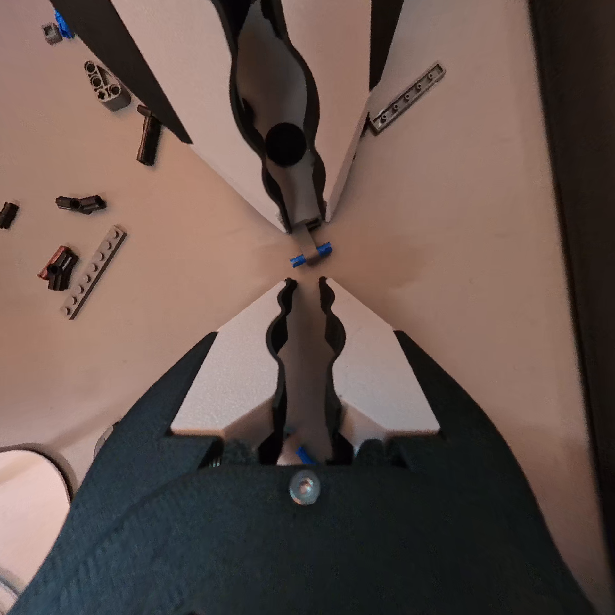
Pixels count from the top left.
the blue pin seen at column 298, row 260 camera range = 144 millimeters.
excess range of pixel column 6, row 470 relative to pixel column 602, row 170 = 37 millimeters.
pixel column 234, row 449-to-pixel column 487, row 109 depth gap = 87 millimeters.
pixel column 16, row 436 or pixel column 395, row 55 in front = Pixel column 395, row 55.
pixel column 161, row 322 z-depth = 160 millimeters.
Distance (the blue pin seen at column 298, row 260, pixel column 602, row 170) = 160 millimeters.
